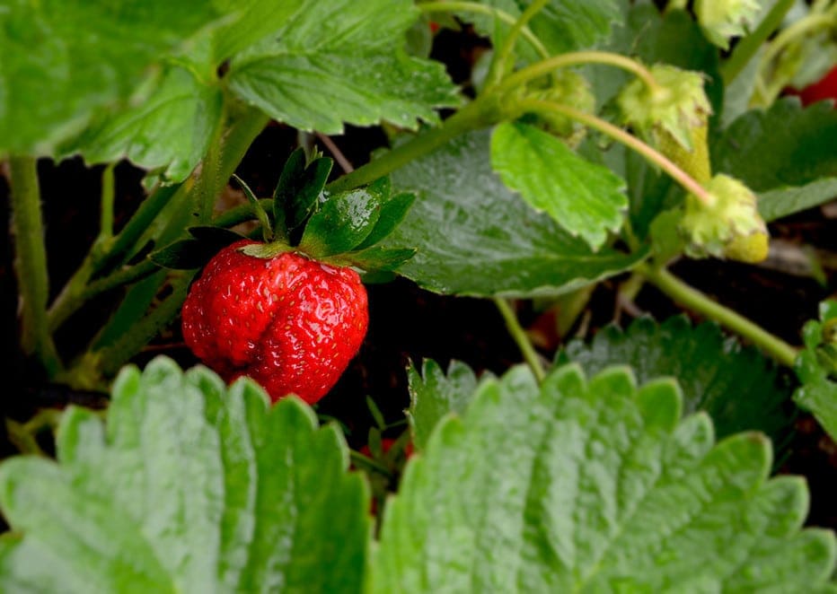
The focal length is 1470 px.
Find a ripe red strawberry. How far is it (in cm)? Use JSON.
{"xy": [276, 320], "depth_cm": 28.5}
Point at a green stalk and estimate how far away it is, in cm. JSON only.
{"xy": [181, 283], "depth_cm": 31.1}
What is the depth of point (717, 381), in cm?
39.4
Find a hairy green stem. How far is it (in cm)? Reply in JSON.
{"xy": [144, 222], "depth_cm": 32.1}
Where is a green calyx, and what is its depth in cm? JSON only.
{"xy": [309, 222], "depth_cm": 27.6}
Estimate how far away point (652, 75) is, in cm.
31.7
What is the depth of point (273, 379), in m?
0.29
